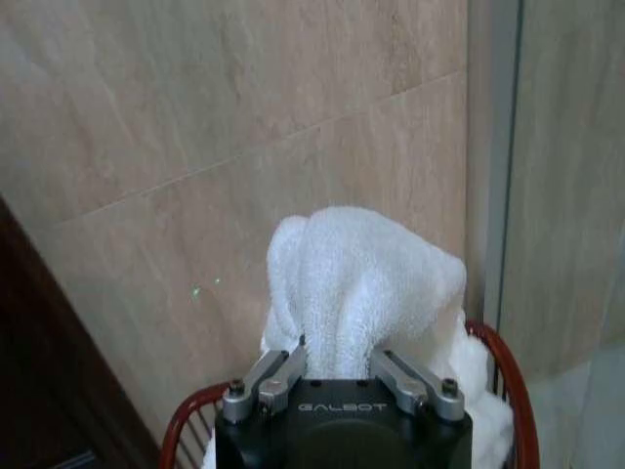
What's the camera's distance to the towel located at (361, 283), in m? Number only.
0.176
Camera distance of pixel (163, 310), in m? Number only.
0.381
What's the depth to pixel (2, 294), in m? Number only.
0.319
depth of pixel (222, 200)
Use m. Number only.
0.344
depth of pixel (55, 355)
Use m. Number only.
0.357
